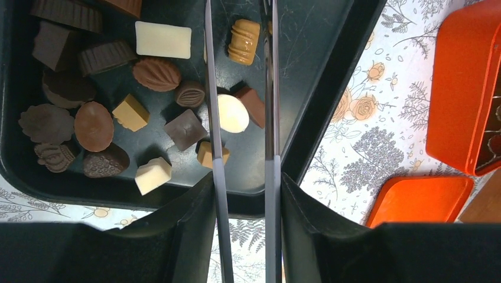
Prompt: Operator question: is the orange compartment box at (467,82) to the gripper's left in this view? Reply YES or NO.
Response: NO

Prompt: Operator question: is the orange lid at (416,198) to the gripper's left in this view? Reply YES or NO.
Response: NO

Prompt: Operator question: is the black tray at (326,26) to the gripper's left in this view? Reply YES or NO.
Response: NO

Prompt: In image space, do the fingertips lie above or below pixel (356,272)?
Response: The fingertips appear above pixel (356,272) in the camera image.

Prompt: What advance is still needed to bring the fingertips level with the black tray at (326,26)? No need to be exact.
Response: Roughly 14 cm ahead of the tips.

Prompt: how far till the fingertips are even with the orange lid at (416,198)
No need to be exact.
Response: 10 cm more.

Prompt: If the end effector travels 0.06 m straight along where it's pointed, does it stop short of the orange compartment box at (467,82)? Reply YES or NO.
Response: YES

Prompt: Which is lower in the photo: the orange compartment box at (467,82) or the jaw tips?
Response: The jaw tips are lower in the photo.

